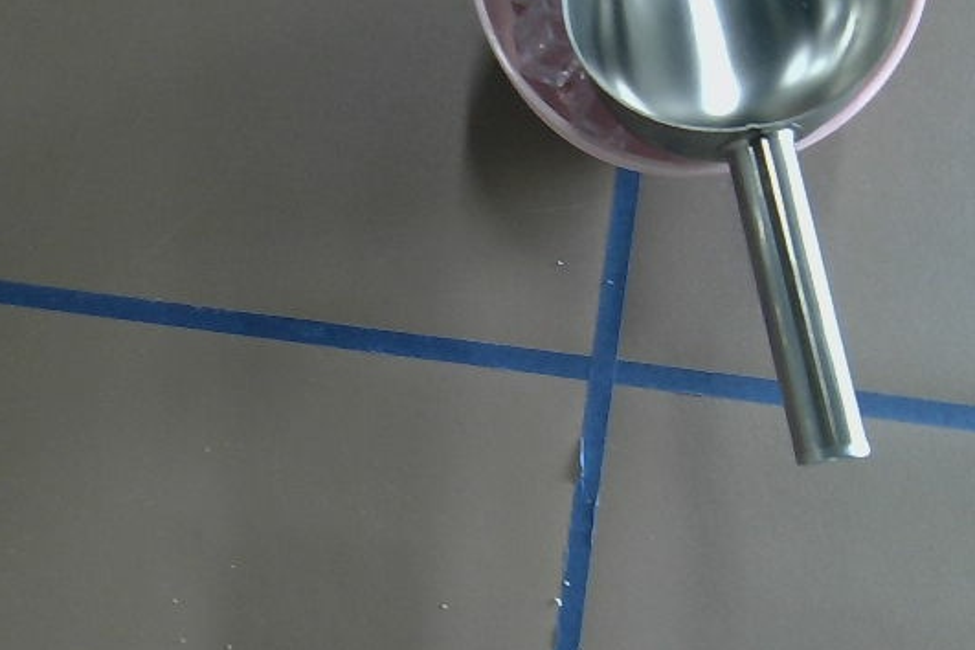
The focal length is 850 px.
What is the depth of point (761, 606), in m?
0.341
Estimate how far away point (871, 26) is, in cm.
25.2
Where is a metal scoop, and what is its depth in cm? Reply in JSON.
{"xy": [728, 46], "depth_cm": 26.1}
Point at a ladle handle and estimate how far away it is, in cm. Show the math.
Pixel: (821, 404)
Edge pixels: (756, 135), (834, 458)
Apparent size = √((834 - 756)² + (458 - 135)²) = 332 px
Actual size ≈ 9.4 cm
Depth = focal length × actual size / apparent size = 850 × 9.4 / 332 = 24.1 cm
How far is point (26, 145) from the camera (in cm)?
36.3
